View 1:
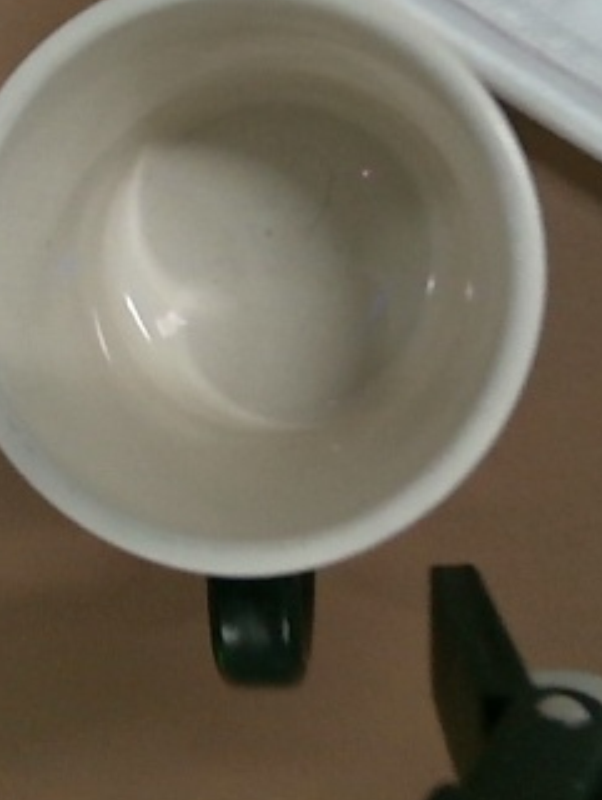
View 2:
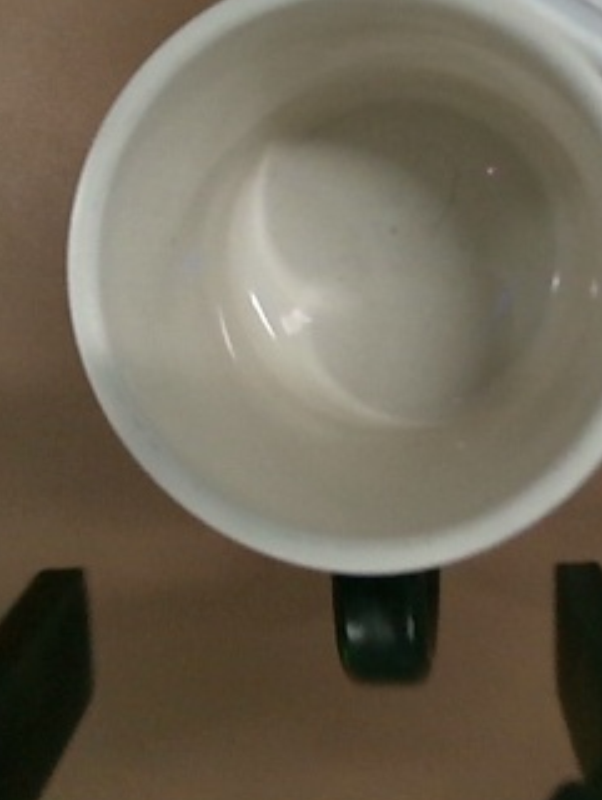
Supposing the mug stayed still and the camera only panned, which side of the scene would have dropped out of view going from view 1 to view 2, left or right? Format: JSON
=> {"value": "right"}
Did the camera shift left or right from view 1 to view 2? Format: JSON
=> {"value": "left"}
